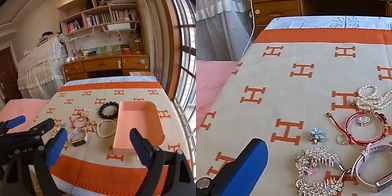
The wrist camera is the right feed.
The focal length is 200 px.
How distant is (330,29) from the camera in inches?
20.24

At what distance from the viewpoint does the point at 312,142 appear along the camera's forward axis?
28.7cm

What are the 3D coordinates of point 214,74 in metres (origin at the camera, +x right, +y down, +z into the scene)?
(-0.298, -0.080, 0.702)

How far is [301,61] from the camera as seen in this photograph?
42.9cm

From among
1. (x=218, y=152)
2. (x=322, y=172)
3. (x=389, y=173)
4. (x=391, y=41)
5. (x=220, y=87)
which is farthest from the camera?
(x=220, y=87)

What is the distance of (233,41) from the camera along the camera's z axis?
4.214 feet

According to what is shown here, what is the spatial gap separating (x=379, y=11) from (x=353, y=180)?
102.1 centimetres

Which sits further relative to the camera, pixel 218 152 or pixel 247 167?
pixel 218 152

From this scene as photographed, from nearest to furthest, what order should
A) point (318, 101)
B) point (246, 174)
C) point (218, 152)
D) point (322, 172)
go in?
point (246, 174), point (322, 172), point (218, 152), point (318, 101)

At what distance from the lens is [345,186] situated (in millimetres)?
230

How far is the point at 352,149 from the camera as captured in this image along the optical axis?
263mm

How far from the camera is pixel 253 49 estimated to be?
0.504 m

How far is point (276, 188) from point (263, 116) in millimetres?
128

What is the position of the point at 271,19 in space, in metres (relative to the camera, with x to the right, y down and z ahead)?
(-0.164, -0.485, 1.208)

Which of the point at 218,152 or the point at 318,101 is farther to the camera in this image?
the point at 318,101

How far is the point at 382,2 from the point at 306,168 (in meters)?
1.011

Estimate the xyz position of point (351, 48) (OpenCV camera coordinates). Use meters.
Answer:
(0.128, -0.113, 0.432)

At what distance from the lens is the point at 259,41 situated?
53.2 centimetres

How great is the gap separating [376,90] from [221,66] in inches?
23.24

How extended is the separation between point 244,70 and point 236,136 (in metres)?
0.173

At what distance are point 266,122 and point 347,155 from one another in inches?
5.55

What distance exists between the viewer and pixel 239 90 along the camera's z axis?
1.315ft

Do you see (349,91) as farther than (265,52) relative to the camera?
No
